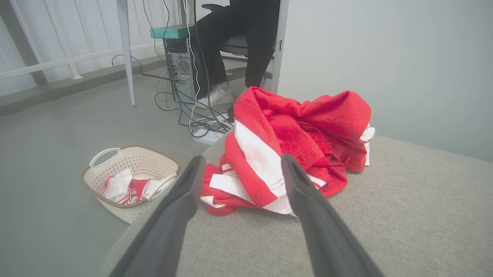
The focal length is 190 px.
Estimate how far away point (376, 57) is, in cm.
57.2
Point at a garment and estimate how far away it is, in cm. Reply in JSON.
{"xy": [292, 142], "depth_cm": 25.5}
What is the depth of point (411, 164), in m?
0.318
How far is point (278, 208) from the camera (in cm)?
22.7
